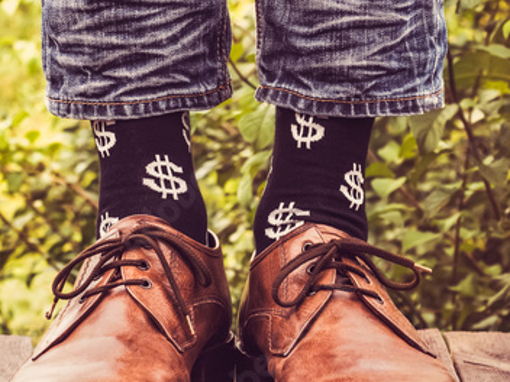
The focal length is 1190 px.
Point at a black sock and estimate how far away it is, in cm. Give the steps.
Pixel: (315, 177)
Edge pixels: (261, 251), (342, 119)
Size in pixels = sqrt((342 - 261)^2 + (251 - 119)^2) = 155 px
Actual size: about 11.2 cm
Depth = focal length * actual size / size in pixels = 1190 * 11.2 / 155 = 86.0 cm
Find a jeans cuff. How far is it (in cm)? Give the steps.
Pixel: (351, 104)
Edge pixels: (255, 97), (442, 106)
Size in pixels = sqrt((442 - 255)^2 + (106 - 97)^2) = 187 px
Actual size: about 13.0 cm
Depth = focal length * actual size / size in pixels = 1190 * 13.0 / 187 = 82.7 cm
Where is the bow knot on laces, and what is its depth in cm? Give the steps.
Pixel: (116, 262)
Edge pixels: (54, 278), (202, 262)
Size in pixels = sqrt((202 - 54)^2 + (278 - 262)^2) = 149 px
Actual size: about 10.2 cm
Depth = focal length * actual size / size in pixels = 1190 * 10.2 / 149 = 81.5 cm
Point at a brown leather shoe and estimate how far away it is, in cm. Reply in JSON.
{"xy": [126, 352], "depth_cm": 76.0}
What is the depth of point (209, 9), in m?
0.85
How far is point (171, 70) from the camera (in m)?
0.84
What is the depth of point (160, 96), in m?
0.84
